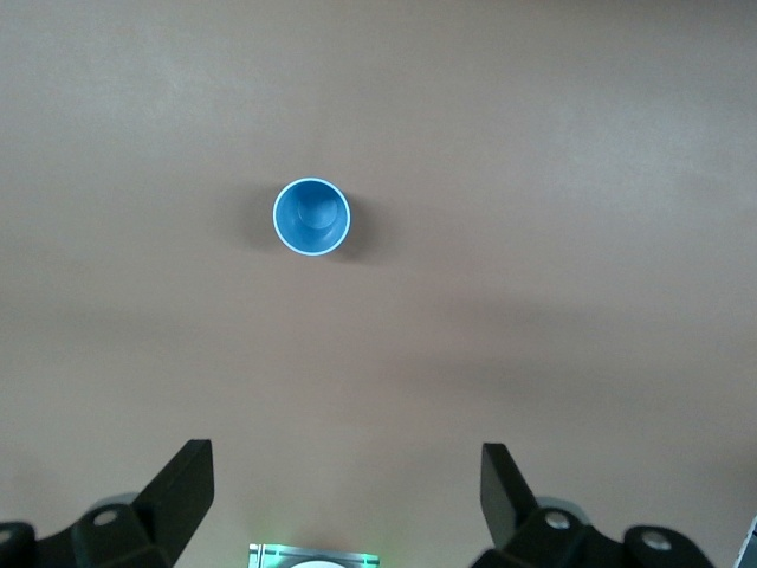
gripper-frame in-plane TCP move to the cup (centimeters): left: 7.1, up: 10.6
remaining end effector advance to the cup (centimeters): 41.7
